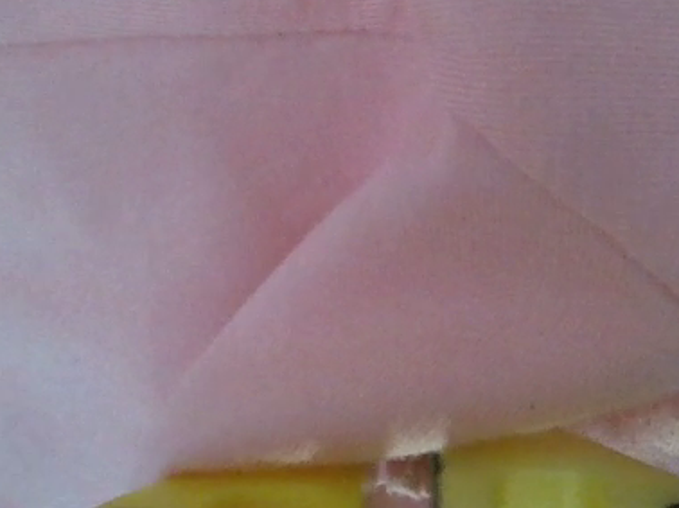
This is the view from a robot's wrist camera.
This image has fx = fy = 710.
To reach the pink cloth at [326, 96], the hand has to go left.
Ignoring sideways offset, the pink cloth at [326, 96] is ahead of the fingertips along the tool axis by 2.3 cm.
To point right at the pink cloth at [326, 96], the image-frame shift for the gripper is up.
